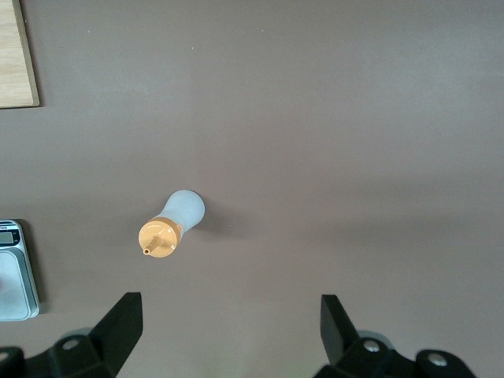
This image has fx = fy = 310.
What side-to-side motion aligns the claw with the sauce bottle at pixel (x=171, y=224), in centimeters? left by 10.0 cm
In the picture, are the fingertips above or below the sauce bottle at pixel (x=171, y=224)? below
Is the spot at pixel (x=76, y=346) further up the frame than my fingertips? no
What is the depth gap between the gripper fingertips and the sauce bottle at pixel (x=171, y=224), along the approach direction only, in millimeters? ~255 mm
